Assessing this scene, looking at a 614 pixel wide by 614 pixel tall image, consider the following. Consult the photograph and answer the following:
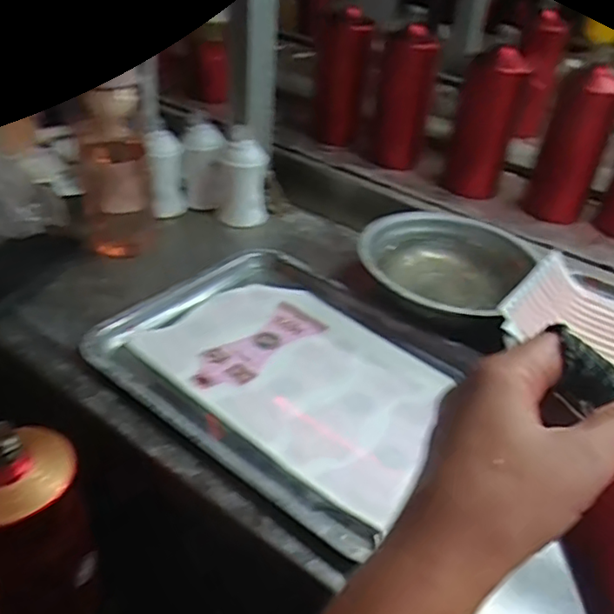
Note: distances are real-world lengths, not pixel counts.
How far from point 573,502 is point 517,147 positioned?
0.807 metres

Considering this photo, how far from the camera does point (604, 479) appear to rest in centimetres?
22.2

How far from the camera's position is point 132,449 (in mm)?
488

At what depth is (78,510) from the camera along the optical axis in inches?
18.68

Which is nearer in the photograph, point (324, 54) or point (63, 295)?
point (63, 295)

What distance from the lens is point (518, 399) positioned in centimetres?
24.1

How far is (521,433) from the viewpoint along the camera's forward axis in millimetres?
226

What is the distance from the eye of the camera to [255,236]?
32.67 inches

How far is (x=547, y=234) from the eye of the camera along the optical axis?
84.8 cm

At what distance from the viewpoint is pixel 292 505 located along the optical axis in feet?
1.429

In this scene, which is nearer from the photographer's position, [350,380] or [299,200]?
[350,380]

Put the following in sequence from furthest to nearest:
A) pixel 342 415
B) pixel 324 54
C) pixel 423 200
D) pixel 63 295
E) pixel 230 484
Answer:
1. pixel 324 54
2. pixel 423 200
3. pixel 63 295
4. pixel 342 415
5. pixel 230 484

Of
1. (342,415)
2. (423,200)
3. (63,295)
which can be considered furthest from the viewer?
(423,200)

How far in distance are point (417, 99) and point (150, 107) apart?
40.9 centimetres

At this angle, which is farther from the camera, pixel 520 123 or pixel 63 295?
pixel 520 123

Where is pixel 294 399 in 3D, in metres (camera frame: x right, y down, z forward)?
(-0.011, 0.082, 0.546)

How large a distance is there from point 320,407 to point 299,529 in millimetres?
133

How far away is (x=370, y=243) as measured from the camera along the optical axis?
68.8cm

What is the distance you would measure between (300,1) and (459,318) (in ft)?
4.252

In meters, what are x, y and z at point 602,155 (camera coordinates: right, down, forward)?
(0.420, -0.216, 0.878)

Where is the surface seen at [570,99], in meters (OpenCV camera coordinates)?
(0.360, -0.284, 0.846)

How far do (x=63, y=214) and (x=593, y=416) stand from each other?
0.641 m

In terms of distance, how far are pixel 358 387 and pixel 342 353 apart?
0.046m
